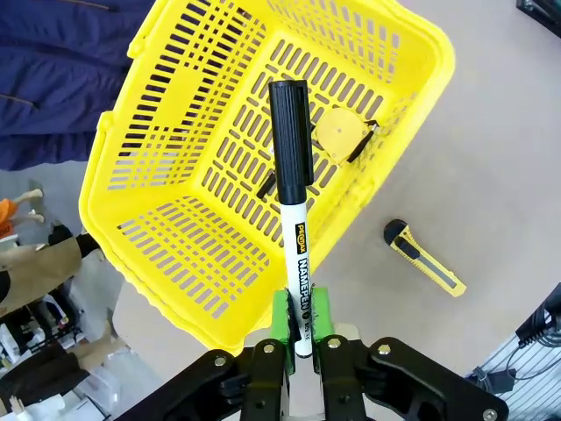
[request] Given the open yellow basket located at [176, 105] and the thin black pen located at [265, 184], return the one farther from the camera.
[reply] The thin black pen is further away.
[request] What distance separates the yellow tape measure located at [339, 133] from the camera?
[reply] I'd estimate 14.6 inches.
[request] Which is at less depth: the white marker located at [298, 264] or the surface at [490, 331]?
[reply] Going with the white marker located at [298, 264].
